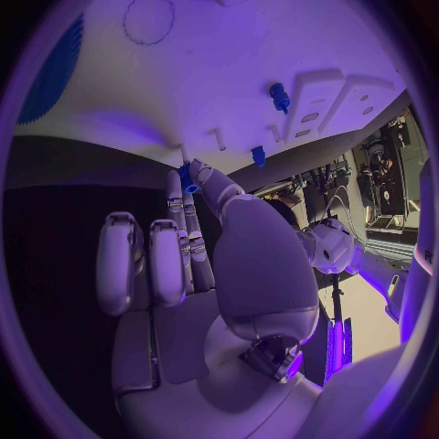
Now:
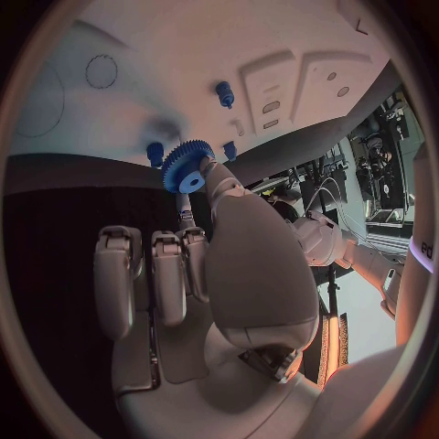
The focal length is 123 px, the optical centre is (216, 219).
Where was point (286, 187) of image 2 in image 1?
[289, 192]
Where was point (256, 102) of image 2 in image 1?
[300, 111]
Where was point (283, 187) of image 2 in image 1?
[285, 191]
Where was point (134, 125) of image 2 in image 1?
[168, 111]
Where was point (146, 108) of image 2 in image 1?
[191, 91]
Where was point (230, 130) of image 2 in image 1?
[266, 135]
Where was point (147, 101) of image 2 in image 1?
[195, 82]
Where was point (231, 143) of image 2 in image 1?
[260, 147]
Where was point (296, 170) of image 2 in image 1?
[300, 176]
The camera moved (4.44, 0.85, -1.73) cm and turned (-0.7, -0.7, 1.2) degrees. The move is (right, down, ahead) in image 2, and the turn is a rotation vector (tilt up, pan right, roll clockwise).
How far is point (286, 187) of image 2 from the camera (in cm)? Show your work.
In image 1: (289, 192)
Lens distortion: too large to triangulate
Estimated depth: about 150.3 cm
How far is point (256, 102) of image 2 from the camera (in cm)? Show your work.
In image 1: (300, 111)
Lens distortion: too large to triangulate
Estimated depth: about 10.9 cm
